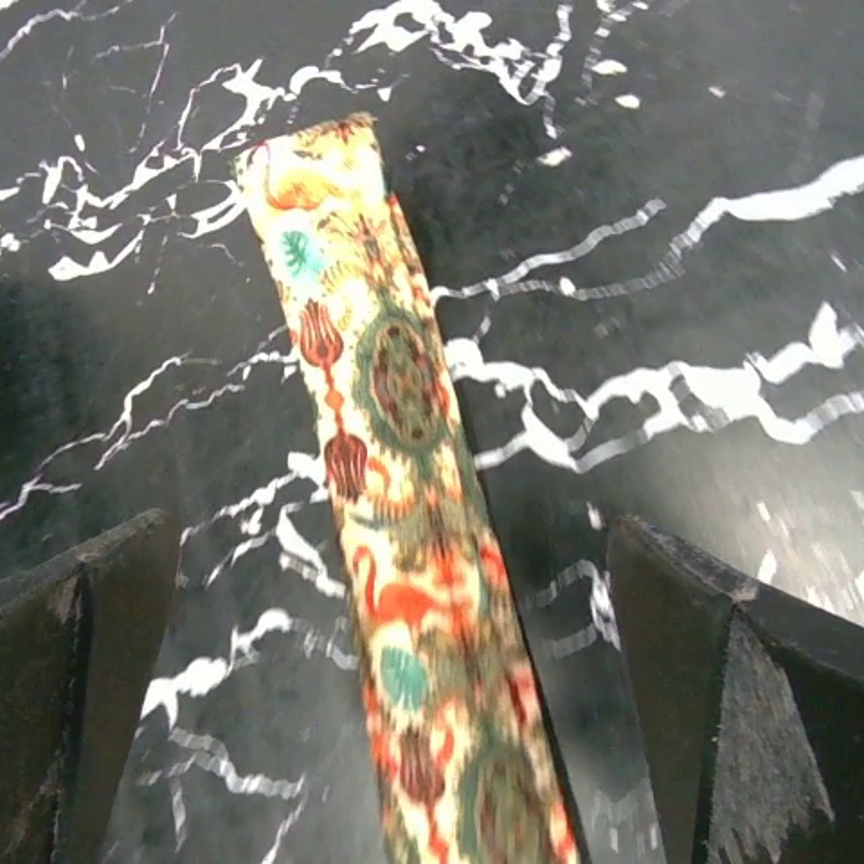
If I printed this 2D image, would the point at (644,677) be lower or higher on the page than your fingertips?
Lower.
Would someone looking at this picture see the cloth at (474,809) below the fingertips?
Yes.
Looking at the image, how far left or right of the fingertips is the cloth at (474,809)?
Right by 0.7 inches.
